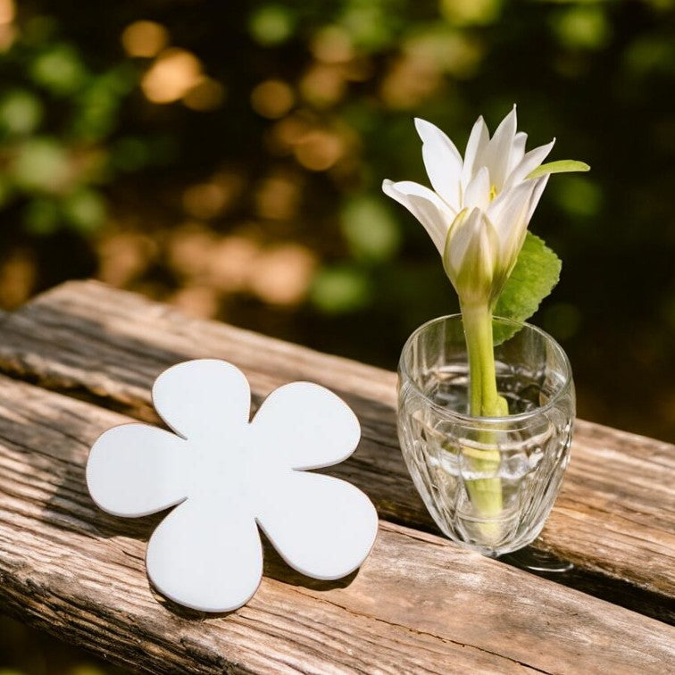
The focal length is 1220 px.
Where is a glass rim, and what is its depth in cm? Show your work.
Position in the image: (477, 417)
Edges: (398, 365), (570, 383)
Size in the image = sqrt((570 - 398)**2 + (383 - 365)**2) = 173 px
True size ~ 6.1 cm
Distance = focal length * true size / size in the image = 1220 * 6.1 / 173 = 43.0 cm
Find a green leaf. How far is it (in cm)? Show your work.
Position in the image: (528, 283)
Edges: (497, 343), (545, 245)
Size in the image = sqrt((545 - 497)**2 + (343 - 245)**2) = 109 px
True size ~ 3.9 cm
Distance = focal length * true size / size in the image = 1220 * 3.9 / 109 = 43.7 cm
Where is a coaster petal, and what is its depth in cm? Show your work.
Position in the image: (318, 523)
Edges: (262, 493), (370, 551)
Size in the image = sqrt((370 - 262)**2 + (551 - 493)**2) = 123 px
True size ~ 4.5 cm
Distance = focal length * true size / size in the image = 1220 * 4.5 / 123 = 44.6 cm
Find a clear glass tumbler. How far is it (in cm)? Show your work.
Position in the image: (486, 450)
Edges: (459, 314), (500, 554)
Size in the image = sqrt((500 - 459)**2 + (554 - 314)**2) = 243 px
True size ~ 9.1 cm
Distance = focal length * true size / size in the image = 1220 * 9.1 / 243 = 45.7 cm
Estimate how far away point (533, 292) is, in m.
0.43
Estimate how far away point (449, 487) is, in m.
0.46
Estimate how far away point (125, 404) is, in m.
0.54
